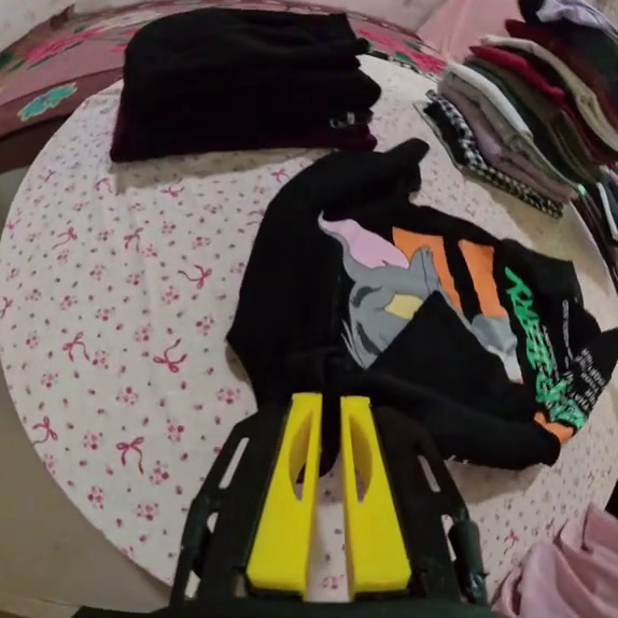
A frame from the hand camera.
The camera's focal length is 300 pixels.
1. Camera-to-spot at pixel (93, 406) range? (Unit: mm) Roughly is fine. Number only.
217
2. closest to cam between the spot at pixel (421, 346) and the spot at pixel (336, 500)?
spot at pixel (336, 500)
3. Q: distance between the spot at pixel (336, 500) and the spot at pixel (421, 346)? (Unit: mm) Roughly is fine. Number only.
179
